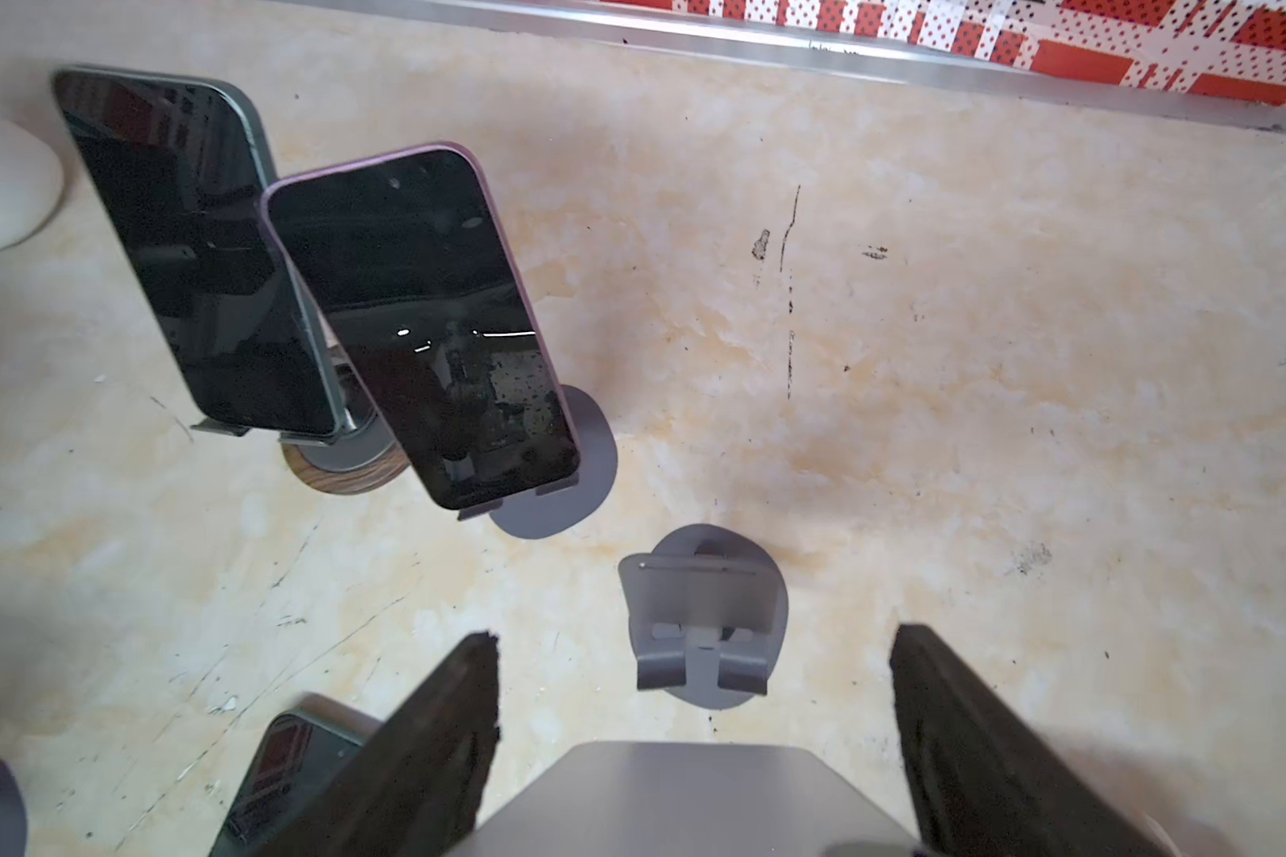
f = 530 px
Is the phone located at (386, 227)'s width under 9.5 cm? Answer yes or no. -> yes
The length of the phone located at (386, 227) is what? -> 14.5 cm
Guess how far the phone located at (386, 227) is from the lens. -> 18.7 cm
